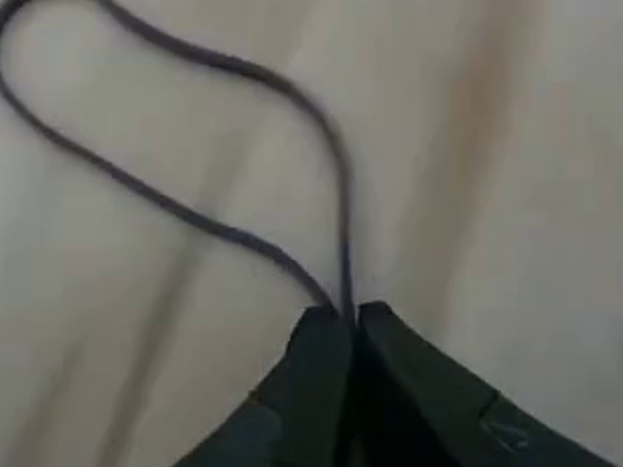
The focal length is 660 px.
Query: How far from the camera would you say point (45, 55) is? No need to be exact. Use a full sentence.
Result: Point (45, 55) sits 12 centimetres from the camera.
Query: Let me know the depth of point (406, 398). No need to be exact. Use a full sentence.
Result: In this image, the depth of point (406, 398) is roughly 8 centimetres.
Query: Can you tell how far point (483, 427) is from the camera? No need to be exact. Use a full sentence.
Result: The estimated depth of point (483, 427) from the camera is 7 centimetres.
Query: Along the viewing direction, how far away is point (575, 315)? No need to be exact. Use a full sentence.
Result: In camera coordinates, point (575, 315) has a depth of 10 centimetres.
Query: How far does point (3, 149) lie from the point of view of this shot? No need to be exact. Use a full sentence.
Result: In this image, the depth of point (3, 149) is roughly 11 centimetres.
